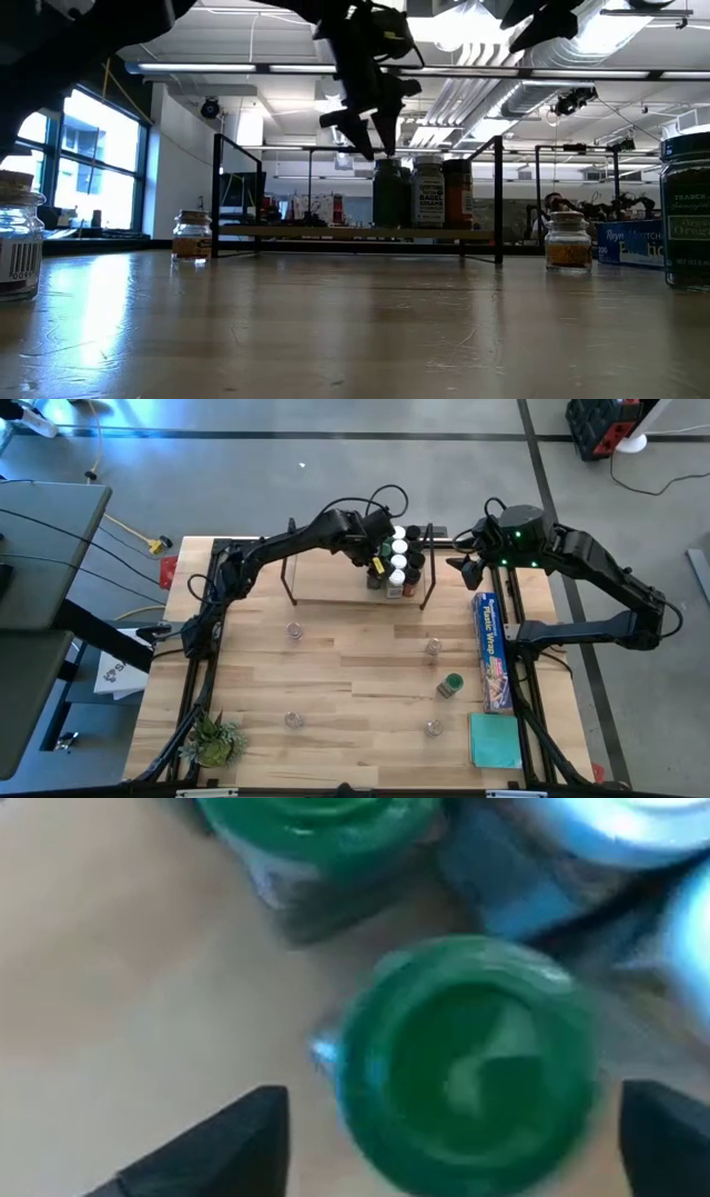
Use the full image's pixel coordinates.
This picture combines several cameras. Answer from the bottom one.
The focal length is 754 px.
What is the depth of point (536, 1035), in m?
0.120
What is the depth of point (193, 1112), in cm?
22.4
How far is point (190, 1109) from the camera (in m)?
0.224
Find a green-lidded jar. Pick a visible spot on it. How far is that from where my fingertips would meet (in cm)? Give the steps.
Where the fingertips would meet: pixel (448, 1117), depth ≈ 11.0 cm
Green-lidded jar: pixel (467, 1072), depth ≈ 11.9 cm
Forward = object depth - fingertip depth = 11.9 - 11.0 = 0.9 cm
Right of the fingertips ≈ 0.4 cm
Down from the fingertips ≈ -0.5 cm
Distance = sqrt(forward^2 + right^2 + down^2) = sqrt(0.9^2 + 0.4^2 + (-0.5)^2) = 1.1 cm
